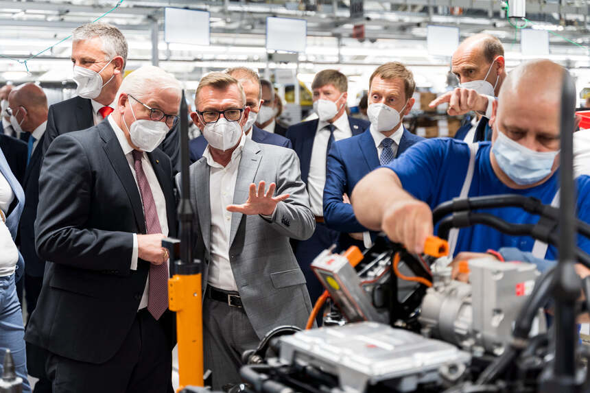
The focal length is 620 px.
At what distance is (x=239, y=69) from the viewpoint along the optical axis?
376 centimetres

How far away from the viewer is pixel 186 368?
4.80 ft

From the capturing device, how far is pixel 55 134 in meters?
2.85

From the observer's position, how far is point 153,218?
7.50 ft

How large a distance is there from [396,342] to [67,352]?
4.77 ft

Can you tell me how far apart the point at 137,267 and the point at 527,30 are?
22.2 feet

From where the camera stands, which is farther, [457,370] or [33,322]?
[33,322]

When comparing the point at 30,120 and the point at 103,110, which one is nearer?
the point at 103,110

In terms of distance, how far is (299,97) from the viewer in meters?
10.3

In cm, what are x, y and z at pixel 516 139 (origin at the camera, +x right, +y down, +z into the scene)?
(56, -14, 156)

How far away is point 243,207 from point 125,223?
0.45 meters

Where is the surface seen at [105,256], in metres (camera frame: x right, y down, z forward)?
(-0.64, 0.20, 2.09)

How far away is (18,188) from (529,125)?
2284mm

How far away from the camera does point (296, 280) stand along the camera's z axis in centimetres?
243

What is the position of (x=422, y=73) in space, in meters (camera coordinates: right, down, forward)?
(2.59, -2.50, 12.58)

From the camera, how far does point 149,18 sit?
9.12 metres

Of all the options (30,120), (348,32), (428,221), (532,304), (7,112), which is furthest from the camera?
(348,32)

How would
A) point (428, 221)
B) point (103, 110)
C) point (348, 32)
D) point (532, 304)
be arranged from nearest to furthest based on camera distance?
point (532, 304) < point (428, 221) < point (103, 110) < point (348, 32)

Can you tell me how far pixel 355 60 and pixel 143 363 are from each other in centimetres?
1171

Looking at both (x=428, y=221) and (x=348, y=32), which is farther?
(x=348, y=32)

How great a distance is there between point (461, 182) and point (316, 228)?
6.02 feet

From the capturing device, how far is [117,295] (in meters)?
2.18

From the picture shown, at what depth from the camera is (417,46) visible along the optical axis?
49.4 feet
